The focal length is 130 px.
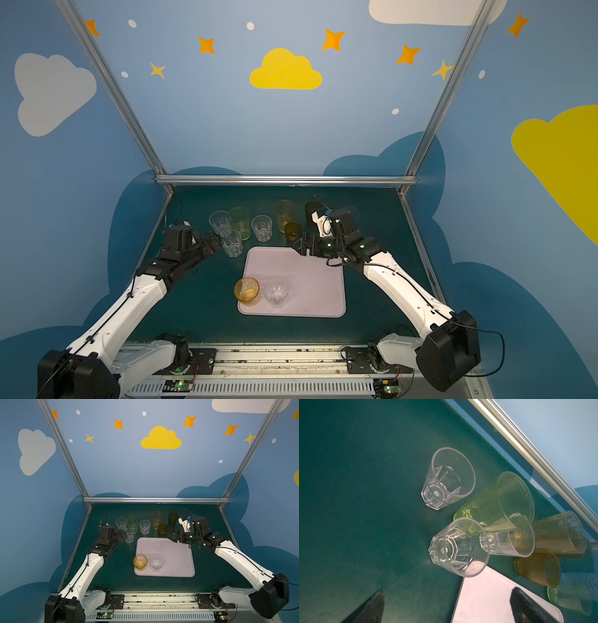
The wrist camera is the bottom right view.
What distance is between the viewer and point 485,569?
0.943ft

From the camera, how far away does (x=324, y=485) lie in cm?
19.5

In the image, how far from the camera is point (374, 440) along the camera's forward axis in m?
0.251

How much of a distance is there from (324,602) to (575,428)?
61.1 centimetres

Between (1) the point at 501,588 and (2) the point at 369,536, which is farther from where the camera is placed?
(1) the point at 501,588

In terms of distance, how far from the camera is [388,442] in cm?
26.4

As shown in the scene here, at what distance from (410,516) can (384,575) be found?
0.104 metres

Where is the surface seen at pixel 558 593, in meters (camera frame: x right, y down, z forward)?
(0.319, 0.223, 0.351)

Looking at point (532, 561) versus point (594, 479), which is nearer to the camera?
point (532, 561)

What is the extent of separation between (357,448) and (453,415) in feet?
0.907

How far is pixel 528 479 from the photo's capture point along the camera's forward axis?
0.475 m

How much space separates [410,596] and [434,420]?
38.2cm

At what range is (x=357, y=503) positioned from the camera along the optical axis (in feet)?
0.686

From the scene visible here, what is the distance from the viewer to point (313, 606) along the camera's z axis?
154mm

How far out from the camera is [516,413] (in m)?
0.355

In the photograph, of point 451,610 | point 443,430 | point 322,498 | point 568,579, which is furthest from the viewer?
point 568,579

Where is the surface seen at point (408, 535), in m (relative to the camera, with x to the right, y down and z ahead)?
(-0.075, 0.044, 0.232)

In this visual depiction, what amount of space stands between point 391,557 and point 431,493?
12.4 centimetres

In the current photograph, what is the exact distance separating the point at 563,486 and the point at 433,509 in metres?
0.453

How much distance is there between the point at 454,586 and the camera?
0.246 metres

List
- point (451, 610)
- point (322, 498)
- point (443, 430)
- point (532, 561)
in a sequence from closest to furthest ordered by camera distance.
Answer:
1. point (322, 498)
2. point (451, 610)
3. point (532, 561)
4. point (443, 430)

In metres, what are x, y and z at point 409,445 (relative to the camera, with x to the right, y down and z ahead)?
(-0.086, -0.134, 0.285)

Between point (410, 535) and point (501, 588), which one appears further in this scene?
point (501, 588)
